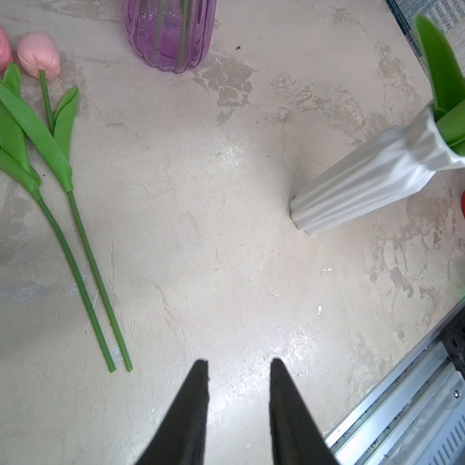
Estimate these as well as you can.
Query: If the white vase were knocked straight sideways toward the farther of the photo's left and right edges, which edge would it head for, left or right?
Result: Left.
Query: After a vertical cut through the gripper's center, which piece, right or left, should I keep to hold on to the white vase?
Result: Right.
